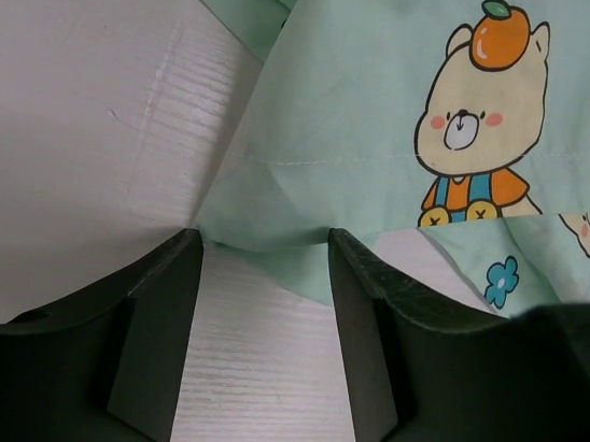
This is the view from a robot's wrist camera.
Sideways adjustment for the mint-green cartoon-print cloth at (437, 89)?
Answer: Estimate: 2.4 in to the right.
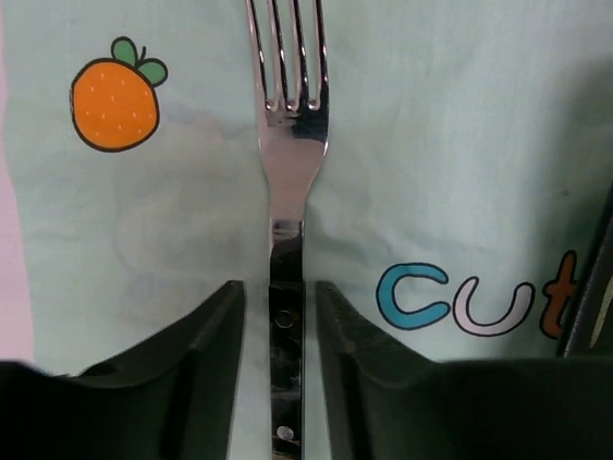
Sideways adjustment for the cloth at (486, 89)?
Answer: Estimate: 2.4 in to the right.
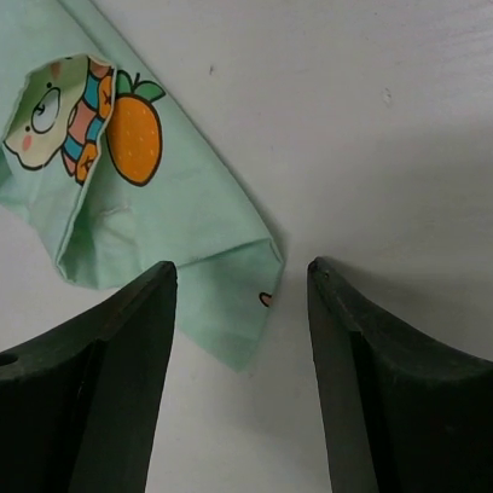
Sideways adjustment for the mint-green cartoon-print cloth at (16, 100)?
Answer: Estimate: 3.5 in to the left.
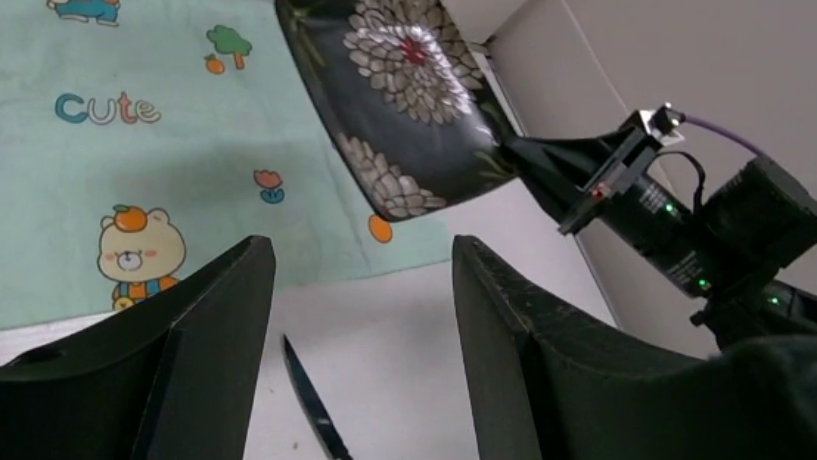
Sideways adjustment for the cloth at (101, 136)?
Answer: Estimate: 9.0 in to the left.
